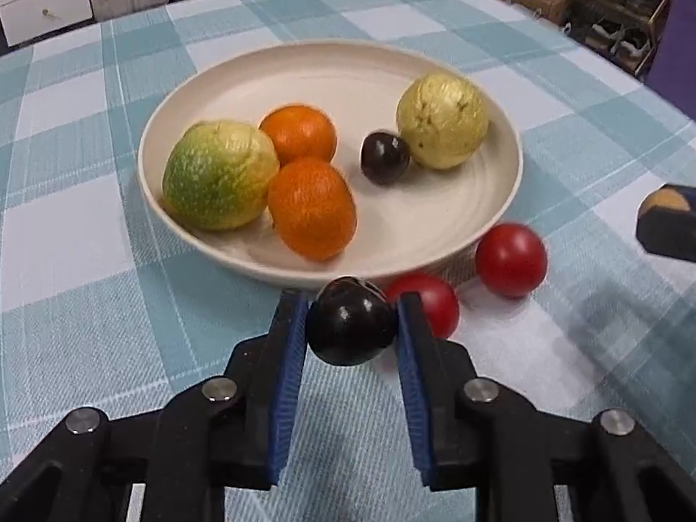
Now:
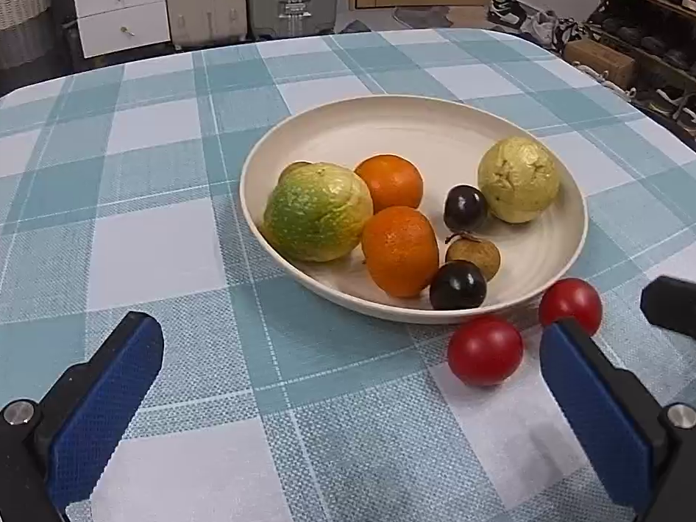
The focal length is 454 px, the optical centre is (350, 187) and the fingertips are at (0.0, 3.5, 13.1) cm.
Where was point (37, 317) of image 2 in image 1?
out of view
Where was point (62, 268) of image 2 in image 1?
out of view
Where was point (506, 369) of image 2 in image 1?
[442, 331]
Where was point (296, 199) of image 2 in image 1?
[190, 162]
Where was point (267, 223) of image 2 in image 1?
[166, 192]
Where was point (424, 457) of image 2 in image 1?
[360, 438]
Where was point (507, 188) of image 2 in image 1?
[430, 133]
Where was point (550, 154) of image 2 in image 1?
[477, 91]
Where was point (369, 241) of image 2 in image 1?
[275, 201]
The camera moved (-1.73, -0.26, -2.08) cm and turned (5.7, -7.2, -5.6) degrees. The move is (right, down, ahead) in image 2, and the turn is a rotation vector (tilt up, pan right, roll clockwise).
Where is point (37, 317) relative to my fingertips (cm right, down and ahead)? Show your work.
Match in image 1: out of view, so can't triangulate
Depth by eye: about 19.0 cm
Right of the camera: about -16.5 cm
Down from the camera: about 6.9 cm
From the fingertips = (right, down, depth) - fingertips = (-16.5, 6.9, 19.0) - (0.0, 3.5, 13.1) = (-16.5, 3.4, 5.9) cm
Between the fingers? no
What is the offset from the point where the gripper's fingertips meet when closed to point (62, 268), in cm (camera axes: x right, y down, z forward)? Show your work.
Match in image 1: out of view, so can't triangulate
Depth by eye: about 21.8 cm
Right of the camera: about -16.5 cm
Down from the camera: about 4.7 cm
From the fingertips = (right, down, depth) - fingertips = (-16.5, 4.7, 21.8) - (0.0, 3.5, 13.1) = (-16.5, 1.2, 8.7) cm
Between the fingers? no
